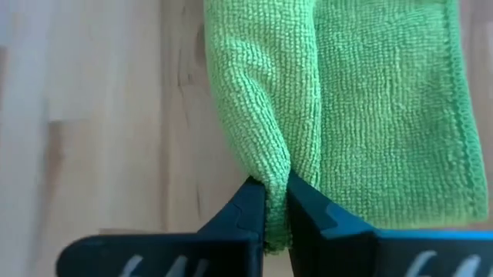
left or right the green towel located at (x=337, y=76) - Right
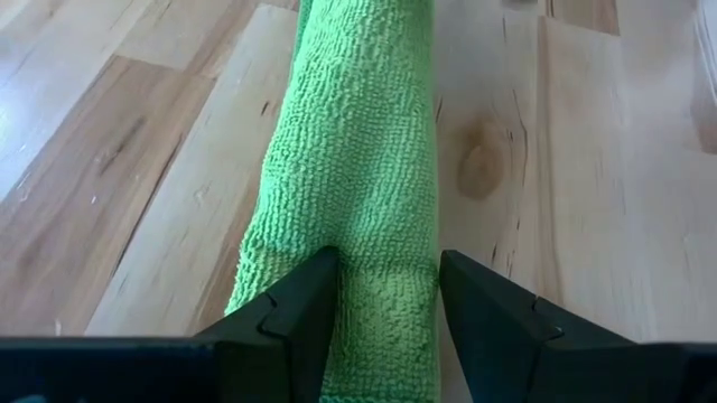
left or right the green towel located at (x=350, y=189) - Left
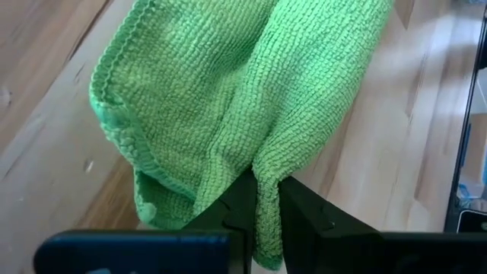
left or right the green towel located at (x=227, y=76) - Left
